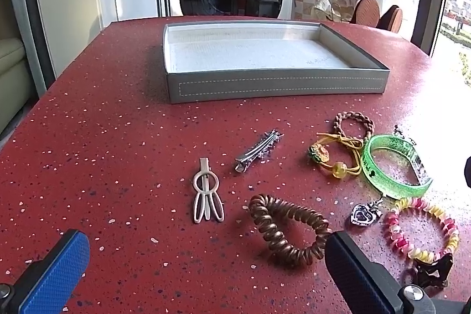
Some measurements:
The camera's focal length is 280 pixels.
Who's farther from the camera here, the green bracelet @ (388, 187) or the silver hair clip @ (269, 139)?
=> The silver hair clip
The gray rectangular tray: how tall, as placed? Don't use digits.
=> Thirty-six millimetres
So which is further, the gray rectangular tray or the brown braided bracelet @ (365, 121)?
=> The gray rectangular tray
